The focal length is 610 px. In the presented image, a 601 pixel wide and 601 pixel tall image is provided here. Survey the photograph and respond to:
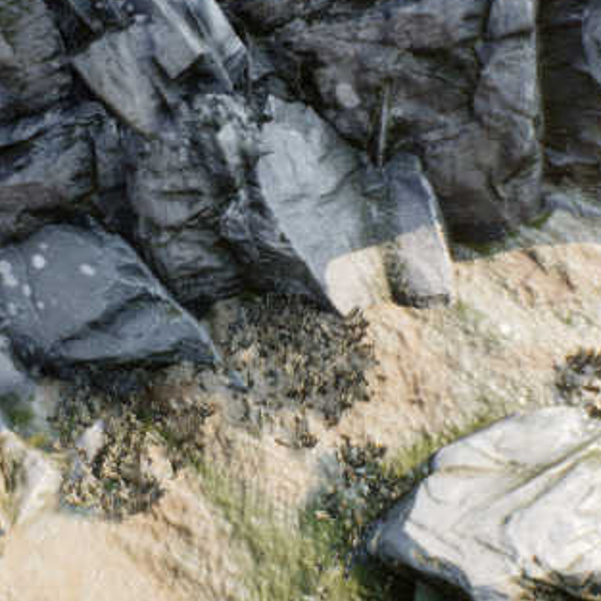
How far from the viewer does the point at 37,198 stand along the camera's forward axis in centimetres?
818

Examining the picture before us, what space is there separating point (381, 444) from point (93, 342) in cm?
417

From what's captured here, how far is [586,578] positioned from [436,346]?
3127mm

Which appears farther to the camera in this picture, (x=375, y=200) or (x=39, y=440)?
(x=375, y=200)

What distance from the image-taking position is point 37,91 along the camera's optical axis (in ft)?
24.9

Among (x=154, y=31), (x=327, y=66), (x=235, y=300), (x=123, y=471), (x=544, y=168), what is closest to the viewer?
(x=154, y=31)

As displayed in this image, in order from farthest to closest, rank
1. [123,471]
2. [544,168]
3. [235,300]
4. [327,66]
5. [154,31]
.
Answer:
[544,168]
[235,300]
[327,66]
[123,471]
[154,31]

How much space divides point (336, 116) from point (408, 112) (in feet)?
3.51

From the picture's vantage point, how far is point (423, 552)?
7.52 meters

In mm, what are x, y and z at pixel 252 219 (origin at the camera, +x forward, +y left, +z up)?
(8732, 711, 1197)

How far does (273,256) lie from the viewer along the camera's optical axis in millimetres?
8977

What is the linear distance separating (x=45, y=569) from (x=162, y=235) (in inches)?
163

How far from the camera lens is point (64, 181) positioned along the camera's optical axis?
8136 millimetres

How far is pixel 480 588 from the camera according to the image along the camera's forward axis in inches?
285

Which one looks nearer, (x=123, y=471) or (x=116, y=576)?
(x=116, y=576)

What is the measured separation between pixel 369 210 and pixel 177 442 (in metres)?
4.37

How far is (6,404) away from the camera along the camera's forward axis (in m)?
8.62

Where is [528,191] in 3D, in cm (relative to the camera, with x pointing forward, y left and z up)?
(1047, -377, 190)

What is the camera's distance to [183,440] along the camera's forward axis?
8.40m

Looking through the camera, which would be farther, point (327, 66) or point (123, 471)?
point (327, 66)

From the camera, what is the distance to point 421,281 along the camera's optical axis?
9.60 meters

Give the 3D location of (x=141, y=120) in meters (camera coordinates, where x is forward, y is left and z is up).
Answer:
(7.66, 2.11, 2.39)

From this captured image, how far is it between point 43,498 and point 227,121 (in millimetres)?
5284
